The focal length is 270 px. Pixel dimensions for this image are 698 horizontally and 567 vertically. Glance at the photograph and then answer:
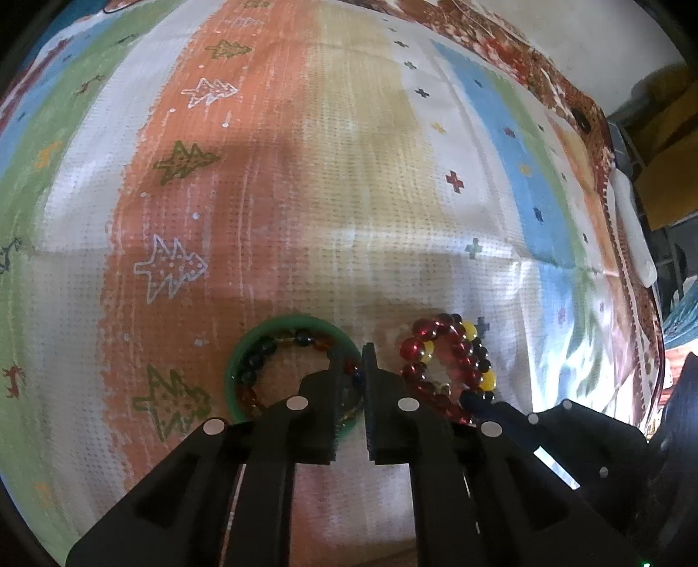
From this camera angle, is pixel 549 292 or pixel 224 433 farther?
pixel 549 292

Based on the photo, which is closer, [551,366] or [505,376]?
[505,376]

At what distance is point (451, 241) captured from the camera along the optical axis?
0.17m

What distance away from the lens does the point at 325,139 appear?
0.16m

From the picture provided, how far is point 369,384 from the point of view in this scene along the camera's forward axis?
9.1 cm

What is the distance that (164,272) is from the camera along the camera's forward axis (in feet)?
0.36

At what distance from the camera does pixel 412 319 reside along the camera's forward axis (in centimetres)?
15.5

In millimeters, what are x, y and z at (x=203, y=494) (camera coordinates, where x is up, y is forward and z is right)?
(-49, 41, -35)

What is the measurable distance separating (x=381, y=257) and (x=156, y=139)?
16.4cm

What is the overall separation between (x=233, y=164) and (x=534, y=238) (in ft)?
0.89

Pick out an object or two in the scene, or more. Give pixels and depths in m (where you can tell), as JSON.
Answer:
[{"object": "green bangle", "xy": [244, 349]}, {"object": "patterned cloth", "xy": [349, 175], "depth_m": 0.158}]

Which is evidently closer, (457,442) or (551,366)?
(457,442)

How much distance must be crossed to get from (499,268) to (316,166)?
15.4 centimetres

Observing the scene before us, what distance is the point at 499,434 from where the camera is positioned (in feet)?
0.21

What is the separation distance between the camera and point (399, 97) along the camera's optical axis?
7.73 inches

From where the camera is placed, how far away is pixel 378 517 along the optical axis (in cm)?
12.1

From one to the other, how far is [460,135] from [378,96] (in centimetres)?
8.8

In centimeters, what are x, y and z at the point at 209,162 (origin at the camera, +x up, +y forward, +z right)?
(7.3, 12.7, -8.4)
